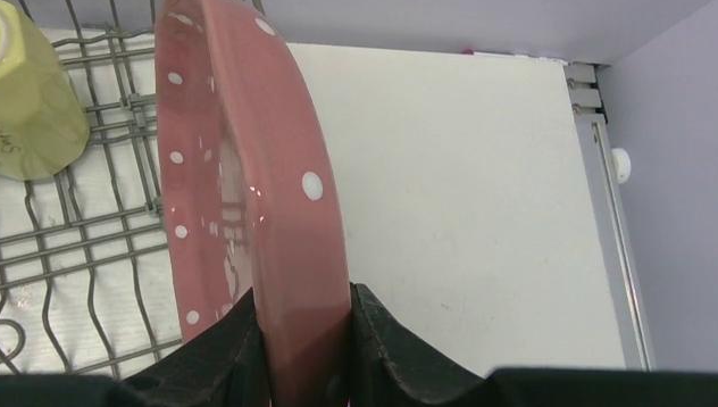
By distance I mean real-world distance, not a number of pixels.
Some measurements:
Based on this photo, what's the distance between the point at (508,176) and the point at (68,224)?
~380 millimeters

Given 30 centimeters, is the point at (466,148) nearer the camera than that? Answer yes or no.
no

